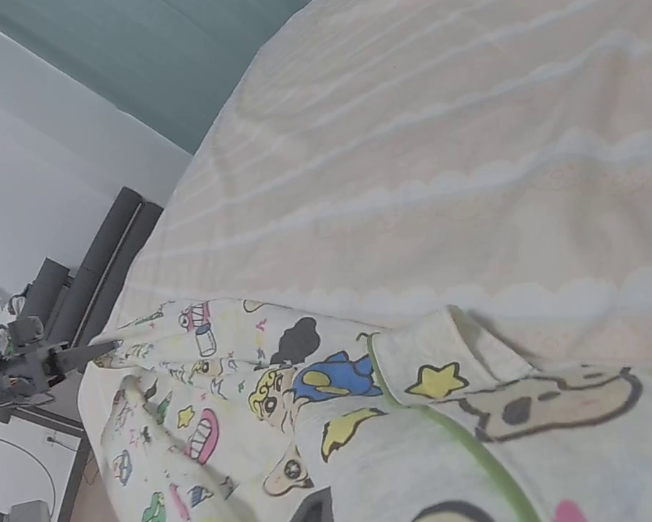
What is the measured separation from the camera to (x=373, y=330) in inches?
7.78

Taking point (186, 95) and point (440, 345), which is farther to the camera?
point (186, 95)

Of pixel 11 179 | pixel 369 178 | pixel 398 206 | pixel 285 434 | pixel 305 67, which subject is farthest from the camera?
pixel 11 179

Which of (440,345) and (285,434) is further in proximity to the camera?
(285,434)

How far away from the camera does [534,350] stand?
5.17 inches

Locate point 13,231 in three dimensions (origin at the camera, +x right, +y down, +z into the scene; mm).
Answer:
(-1971, -230, 1911)

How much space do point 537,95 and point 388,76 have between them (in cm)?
19.6

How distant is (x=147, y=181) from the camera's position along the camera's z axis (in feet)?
7.678

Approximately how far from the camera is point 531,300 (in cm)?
14.2

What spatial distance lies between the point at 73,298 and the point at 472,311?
94.66 inches

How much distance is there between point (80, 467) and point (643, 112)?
2.969 meters

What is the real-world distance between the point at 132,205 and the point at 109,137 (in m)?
0.497

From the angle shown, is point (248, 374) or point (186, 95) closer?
point (248, 374)

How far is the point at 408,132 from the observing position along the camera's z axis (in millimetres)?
271

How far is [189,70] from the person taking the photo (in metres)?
1.859

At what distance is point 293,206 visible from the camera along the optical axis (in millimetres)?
359

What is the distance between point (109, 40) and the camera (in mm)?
1739

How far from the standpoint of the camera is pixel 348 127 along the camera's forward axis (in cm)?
36.0

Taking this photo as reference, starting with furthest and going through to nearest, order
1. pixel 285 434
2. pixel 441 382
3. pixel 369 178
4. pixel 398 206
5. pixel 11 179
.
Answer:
pixel 11 179
pixel 369 178
pixel 398 206
pixel 285 434
pixel 441 382

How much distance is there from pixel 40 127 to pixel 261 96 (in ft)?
6.853

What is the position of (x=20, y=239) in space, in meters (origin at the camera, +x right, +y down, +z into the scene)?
(-1.931, -0.179, 1.936)

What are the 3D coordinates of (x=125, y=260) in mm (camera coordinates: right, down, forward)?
(-1252, -23, 2138)

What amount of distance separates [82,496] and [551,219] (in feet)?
9.287
